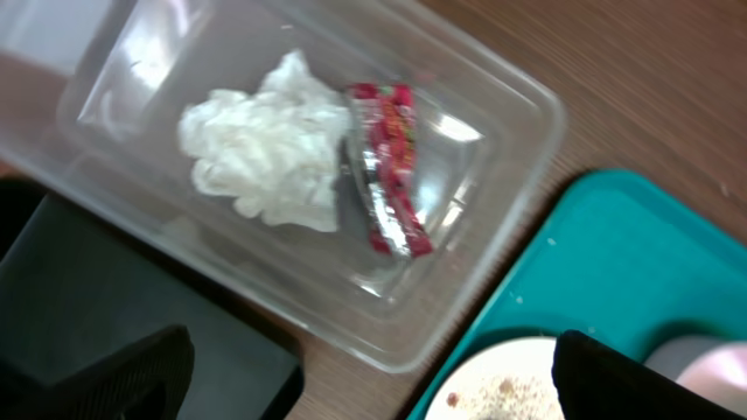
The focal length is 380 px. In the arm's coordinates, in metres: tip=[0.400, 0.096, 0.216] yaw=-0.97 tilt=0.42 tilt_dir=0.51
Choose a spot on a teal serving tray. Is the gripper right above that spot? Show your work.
Teal serving tray: pixel (628, 272)
Spot straight below the gripper: (362, 241)
Gap right in the picture ≈ 0.229 m
Gap up in the picture ≈ -0.025 m
Picture right, in the arm's axes = (cos(yaw), sin(yaw)) = (cos(-0.97), sin(-0.97)) = (0.565, -0.825)
Picture up, in the arm's axes = (-sin(yaw), cos(yaw)) = (0.825, 0.565)
Move = gap right × picture right + gap up × picture up = 0.229 × (0.565, -0.825) + (-0.025) × (0.825, 0.565) = (0.109, -0.203) m
Target = tip + move = (0.400, 0.096) + (0.109, -0.203) = (0.509, -0.107) m
Distance to move = √(0.109² + (-0.203)²) = 0.230 m
Lined up (within 0.02 m)? 0.230 ≥ 0.02, so no
